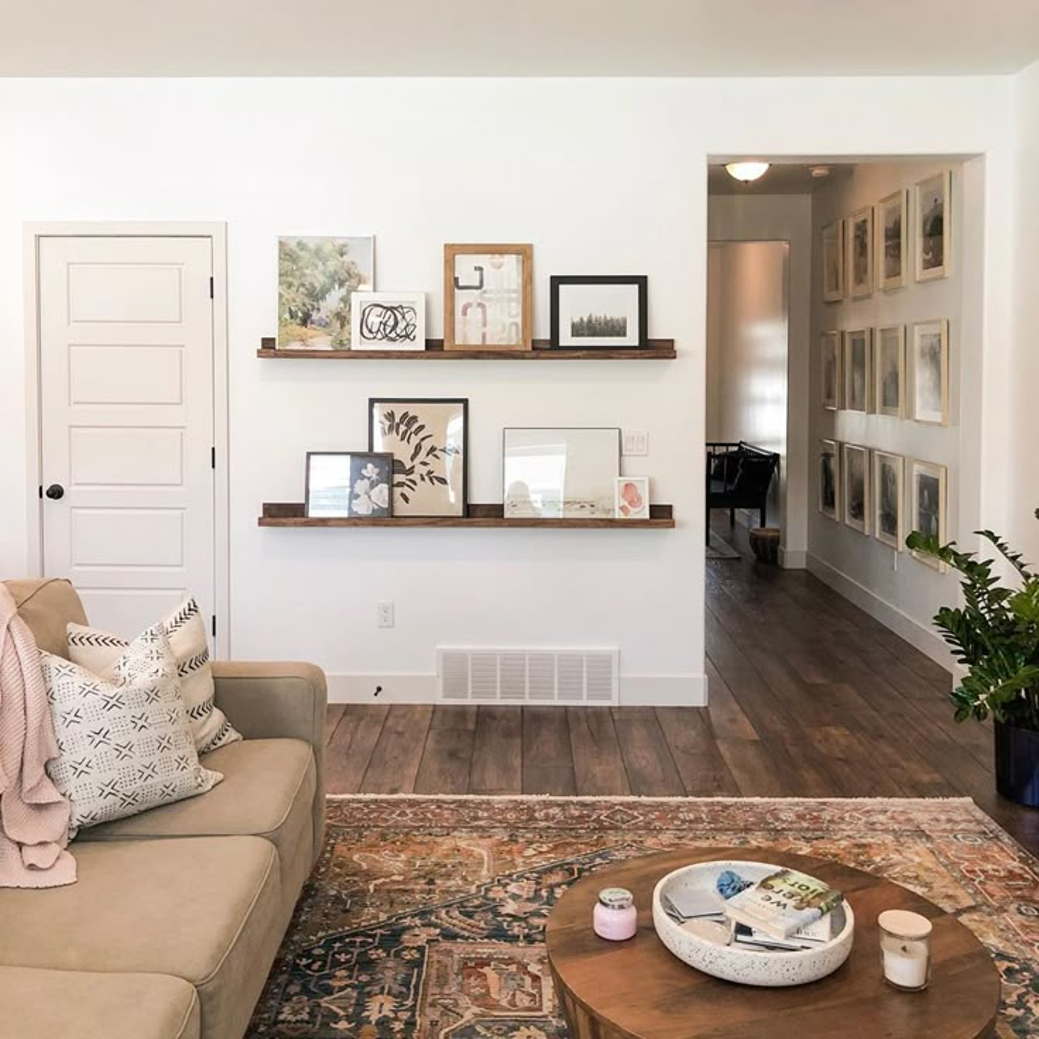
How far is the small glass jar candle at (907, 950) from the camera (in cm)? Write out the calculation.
Opposite edges: (904, 910), (904, 990)
Real size ≈ 13.4 cm
Size in the image = 990 − 910 = 80 px
Focal length ≈ 1220 px
Distance from the camera = focal length × real size ÷ size in the image = 1220 × 13.4 ÷ 80 = 204.3 cm
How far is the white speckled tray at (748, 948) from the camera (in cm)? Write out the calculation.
Opposite edges: (652, 909), (853, 938)
Real size ≈ 34.3 cm
Size in the image = √((853 − 652)² + (938 − 909)²) = 203 px
Distance from the camera = focal length × real size ÷ size in the image = 1220 × 34.3 ÷ 203 = 206.1 cm
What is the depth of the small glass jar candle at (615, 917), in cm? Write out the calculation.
Opposite edges: (615, 887), (615, 942)
Real size ≈ 10.0 cm
Size in the image = 942 − 887 = 55 px
Distance from the camera = focal length × real size ÷ size in the image = 1220 × 10.0 ÷ 55 = 221.8 cm
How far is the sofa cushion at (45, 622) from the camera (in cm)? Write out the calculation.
Opposite edges: (29, 578), (67, 658)
Real size ≈ 21.1 cm
Size in the image = √((67 − 29)² + (658 − 578)²) = 89 px
Distance from the camera = focal length × real size ÷ size in the image = 1220 × 21.1 ÷ 89 = 289.2 cm
